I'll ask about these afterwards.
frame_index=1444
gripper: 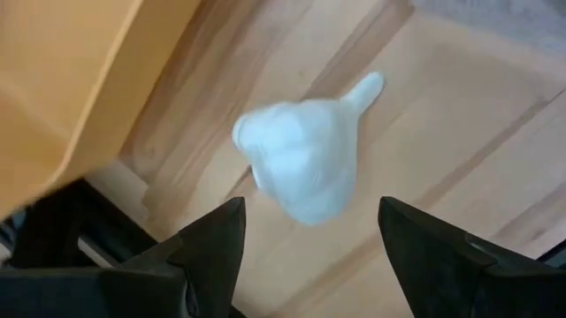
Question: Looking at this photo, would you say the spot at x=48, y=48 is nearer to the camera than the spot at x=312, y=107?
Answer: No.

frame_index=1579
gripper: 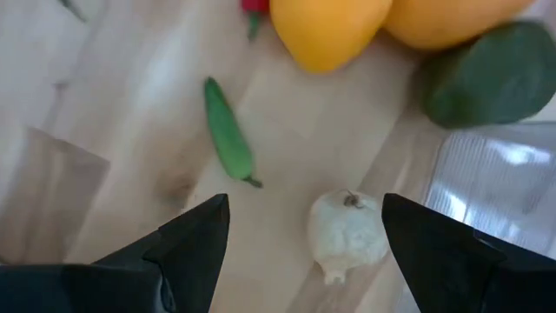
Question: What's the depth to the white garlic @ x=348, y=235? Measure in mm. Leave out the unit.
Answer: 141

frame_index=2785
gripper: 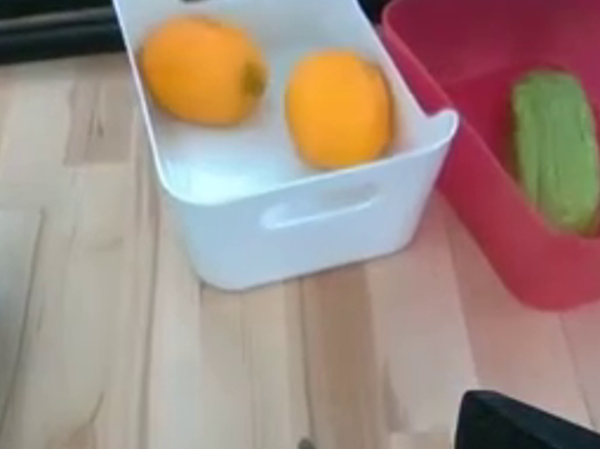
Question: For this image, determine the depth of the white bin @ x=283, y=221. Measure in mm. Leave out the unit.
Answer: 371

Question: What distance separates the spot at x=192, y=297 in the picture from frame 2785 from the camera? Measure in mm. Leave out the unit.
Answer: 406

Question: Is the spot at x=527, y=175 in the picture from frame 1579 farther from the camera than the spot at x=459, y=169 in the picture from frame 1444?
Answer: Yes.

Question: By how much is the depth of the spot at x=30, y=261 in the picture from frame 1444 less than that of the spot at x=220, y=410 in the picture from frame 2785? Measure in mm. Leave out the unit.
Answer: 223

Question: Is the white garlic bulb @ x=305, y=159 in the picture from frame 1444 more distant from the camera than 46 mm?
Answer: Yes.

